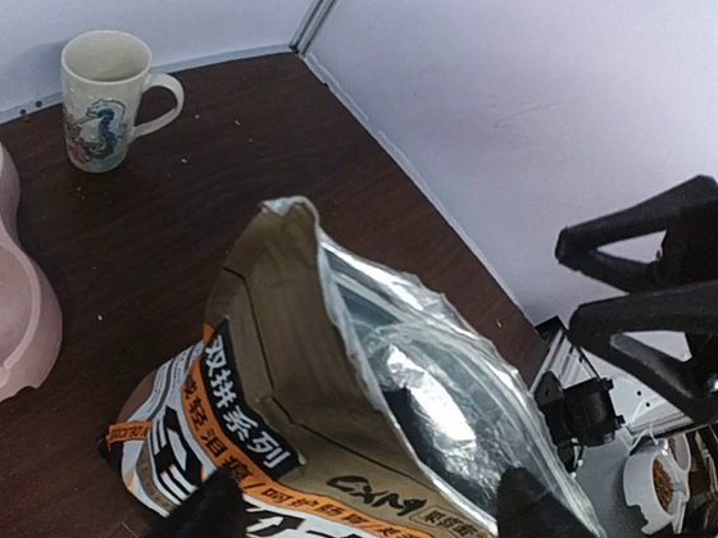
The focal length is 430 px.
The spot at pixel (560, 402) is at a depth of 51.6 cm.
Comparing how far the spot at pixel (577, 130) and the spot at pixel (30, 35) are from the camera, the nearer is the spot at pixel (30, 35).
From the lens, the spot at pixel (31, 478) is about 25.9 cm away.
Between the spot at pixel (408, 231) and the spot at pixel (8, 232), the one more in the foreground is the spot at pixel (8, 232).
